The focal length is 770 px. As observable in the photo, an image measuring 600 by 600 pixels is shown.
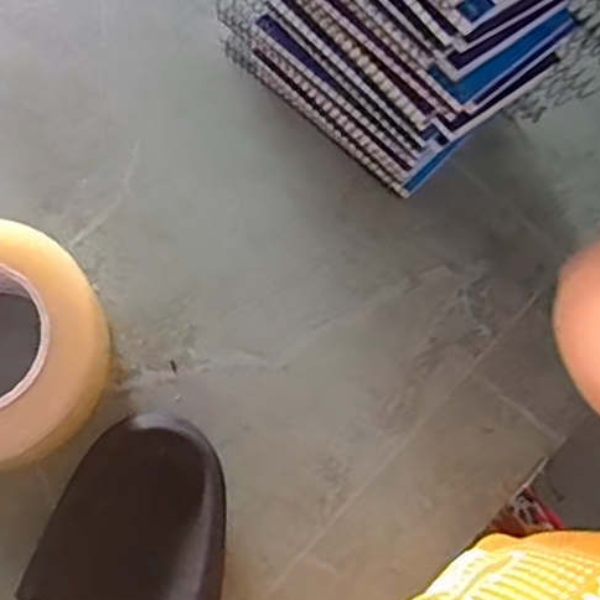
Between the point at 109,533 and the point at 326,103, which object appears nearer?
the point at 109,533

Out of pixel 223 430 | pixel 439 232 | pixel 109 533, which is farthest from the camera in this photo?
pixel 439 232

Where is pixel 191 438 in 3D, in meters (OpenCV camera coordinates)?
(-0.059, 0.074, 0.414)

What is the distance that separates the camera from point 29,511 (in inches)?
16.72

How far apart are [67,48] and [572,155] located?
338 millimetres

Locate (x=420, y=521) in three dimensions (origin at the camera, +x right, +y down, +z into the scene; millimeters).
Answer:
(67, 123, 440)

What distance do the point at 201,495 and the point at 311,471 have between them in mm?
66

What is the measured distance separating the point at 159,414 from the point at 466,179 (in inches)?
9.50

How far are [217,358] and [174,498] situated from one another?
0.09 metres

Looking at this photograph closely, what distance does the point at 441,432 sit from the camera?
17.86 inches

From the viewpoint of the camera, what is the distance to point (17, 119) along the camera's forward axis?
0.48 meters

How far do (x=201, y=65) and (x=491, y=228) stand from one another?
0.706 feet

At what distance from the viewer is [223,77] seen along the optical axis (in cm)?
49.5

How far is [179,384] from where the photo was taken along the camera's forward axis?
44.2 cm

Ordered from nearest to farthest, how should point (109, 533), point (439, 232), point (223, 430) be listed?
point (109, 533)
point (223, 430)
point (439, 232)

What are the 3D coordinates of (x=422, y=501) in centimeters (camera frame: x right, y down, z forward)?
(6.8, 11.3, 44.3)

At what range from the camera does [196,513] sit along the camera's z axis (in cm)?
40.8

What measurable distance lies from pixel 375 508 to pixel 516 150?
0.24 metres

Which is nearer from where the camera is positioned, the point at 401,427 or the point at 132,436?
the point at 132,436

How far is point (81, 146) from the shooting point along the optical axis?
0.48 m

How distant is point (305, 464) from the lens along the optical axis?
17.31 inches

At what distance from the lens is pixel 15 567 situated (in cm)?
41.5

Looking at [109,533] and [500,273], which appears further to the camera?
[500,273]
